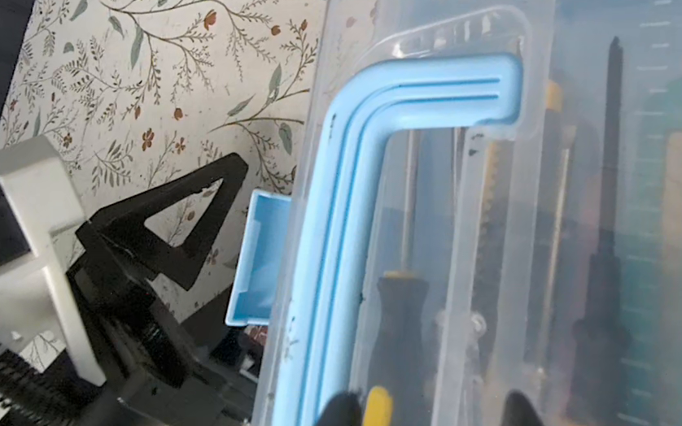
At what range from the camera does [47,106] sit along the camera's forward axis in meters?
0.598

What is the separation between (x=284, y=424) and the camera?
150mm

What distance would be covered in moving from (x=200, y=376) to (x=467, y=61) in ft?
0.571

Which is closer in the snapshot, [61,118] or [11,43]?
[61,118]

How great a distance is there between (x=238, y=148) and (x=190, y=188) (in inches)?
3.20

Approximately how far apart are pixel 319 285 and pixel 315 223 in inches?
0.58

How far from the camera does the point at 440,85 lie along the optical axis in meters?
0.135

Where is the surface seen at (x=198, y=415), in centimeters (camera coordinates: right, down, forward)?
(-5.6, 7.6, 26.0)

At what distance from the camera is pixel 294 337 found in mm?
151

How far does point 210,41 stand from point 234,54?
3.4cm

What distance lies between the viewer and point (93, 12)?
569 mm

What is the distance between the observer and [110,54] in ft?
1.758

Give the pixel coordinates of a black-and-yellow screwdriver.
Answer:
(393, 354)

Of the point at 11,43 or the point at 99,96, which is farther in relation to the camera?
the point at 11,43

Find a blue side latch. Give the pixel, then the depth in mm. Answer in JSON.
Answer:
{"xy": [259, 260], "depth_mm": 243}

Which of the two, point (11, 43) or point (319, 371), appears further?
point (11, 43)

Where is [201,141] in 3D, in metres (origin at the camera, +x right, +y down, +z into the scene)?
(-0.101, -0.053, 0.431)

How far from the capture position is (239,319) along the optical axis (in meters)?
0.234

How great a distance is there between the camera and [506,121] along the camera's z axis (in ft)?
0.433
